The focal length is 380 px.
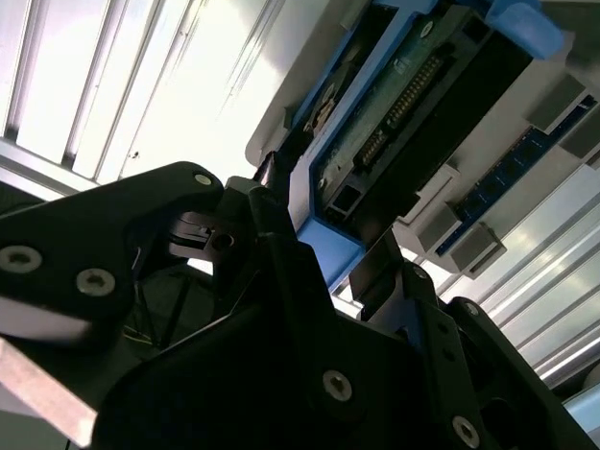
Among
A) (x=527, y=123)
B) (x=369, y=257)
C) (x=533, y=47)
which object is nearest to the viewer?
(x=533, y=47)

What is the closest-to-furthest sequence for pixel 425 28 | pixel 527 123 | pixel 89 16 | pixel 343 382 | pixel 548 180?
1. pixel 343 382
2. pixel 425 28
3. pixel 89 16
4. pixel 527 123
5. pixel 548 180

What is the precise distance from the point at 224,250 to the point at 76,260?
4.6cm

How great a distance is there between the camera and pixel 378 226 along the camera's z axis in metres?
0.121

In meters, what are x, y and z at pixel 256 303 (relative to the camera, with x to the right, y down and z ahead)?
(-0.009, 0.017, 0.083)

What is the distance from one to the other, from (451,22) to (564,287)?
1.102 ft

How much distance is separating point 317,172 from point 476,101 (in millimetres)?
57

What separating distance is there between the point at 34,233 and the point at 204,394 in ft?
0.133

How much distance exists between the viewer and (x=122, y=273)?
0.066 metres

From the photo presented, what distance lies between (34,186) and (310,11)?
23.8 cm

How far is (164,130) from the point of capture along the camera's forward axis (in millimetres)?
265

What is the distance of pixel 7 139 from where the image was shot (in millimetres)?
268

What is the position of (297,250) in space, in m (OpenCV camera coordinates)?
(-0.001, 0.006, 0.092)

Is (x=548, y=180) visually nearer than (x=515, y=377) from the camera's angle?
No

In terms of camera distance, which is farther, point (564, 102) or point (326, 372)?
point (564, 102)

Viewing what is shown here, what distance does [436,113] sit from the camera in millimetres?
101

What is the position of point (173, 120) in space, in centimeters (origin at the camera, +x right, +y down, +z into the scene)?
(-8.8, -7.2, 26.2)

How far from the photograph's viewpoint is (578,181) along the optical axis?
287mm

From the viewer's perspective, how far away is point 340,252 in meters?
0.121

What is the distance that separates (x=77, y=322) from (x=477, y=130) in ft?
0.868

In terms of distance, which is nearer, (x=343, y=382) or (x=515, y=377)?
(x=343, y=382)

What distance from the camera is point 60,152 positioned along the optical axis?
0.273m

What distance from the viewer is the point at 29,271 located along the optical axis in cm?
5.9
